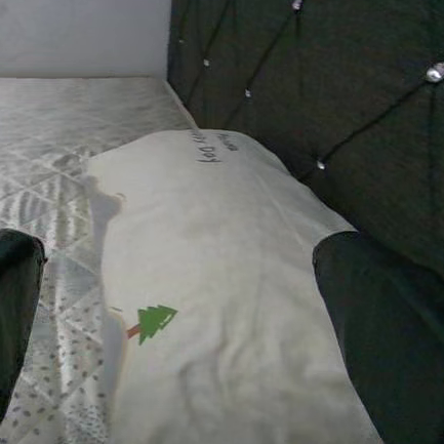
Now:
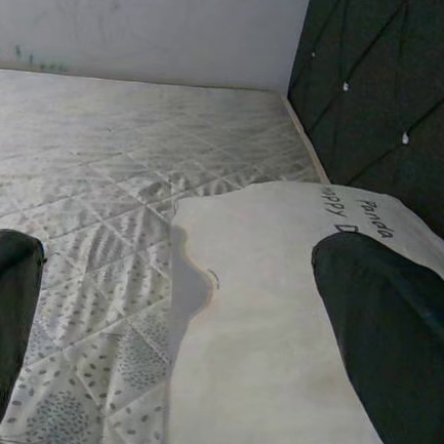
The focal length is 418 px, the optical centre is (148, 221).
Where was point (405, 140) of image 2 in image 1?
[248, 95]
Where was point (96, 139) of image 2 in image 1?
[5, 128]
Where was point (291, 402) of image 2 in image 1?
[179, 245]
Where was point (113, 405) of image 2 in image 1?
[61, 307]
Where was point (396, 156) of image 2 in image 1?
[244, 107]
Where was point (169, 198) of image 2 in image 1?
[79, 166]
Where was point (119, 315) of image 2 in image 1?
[53, 250]
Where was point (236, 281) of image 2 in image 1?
[137, 194]
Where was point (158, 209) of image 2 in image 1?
[71, 174]
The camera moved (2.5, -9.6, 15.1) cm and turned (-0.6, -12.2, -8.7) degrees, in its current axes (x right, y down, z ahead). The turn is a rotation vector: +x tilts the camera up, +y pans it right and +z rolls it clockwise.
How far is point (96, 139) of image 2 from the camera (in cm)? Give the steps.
In image 1: (5, 128)
Lens distortion: small
With the camera's turn undone = (5, 128) rotated by (0.6, 12.2, 8.7) degrees = (114, 114)
Parallax in y = 114 - 139 = -25 px
Pixels from centre = 114 - 221 = -107 px
Depth = (focal length × move down - pixels from centre × move ahead) / parallax = (418 × (-9.6) - (-107) × 15.1) / (-25) = (-4012.8 - (-1615.7)) / (-25) = -2397.1 / (-25) = 95.9 cm
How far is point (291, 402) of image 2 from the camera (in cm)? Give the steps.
In image 1: (179, 245)
Lens distortion: small
With the camera's turn undone = (179, 245) rotated by (0.6, 12.2, 8.7) degrees = (267, 253)
Parallax in y = 253 - 402 = -149 px
Pixels from centre = 253 - 221 = 32 px
Depth = (focal length × move down - pixels from centre × move ahead) / parallax = (418 × (-9.6) - 32 × 15.1) / (-149) = (-4012.8 - 483.2) / (-149) = -4496 / (-149) = 30.2 cm
